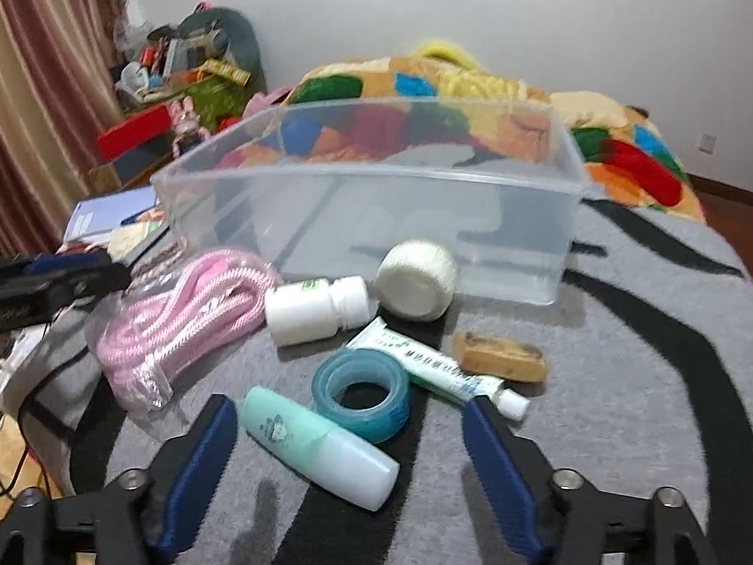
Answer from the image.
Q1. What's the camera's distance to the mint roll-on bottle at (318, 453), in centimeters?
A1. 13.1cm

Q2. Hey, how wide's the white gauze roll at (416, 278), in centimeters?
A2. 3.8cm

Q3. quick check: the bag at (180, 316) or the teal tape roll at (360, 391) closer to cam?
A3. the teal tape roll

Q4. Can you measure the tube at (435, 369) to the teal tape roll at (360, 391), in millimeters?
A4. 35mm

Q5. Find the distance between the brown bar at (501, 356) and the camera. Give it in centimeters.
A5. 14.7cm

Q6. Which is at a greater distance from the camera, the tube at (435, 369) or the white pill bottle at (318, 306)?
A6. the white pill bottle

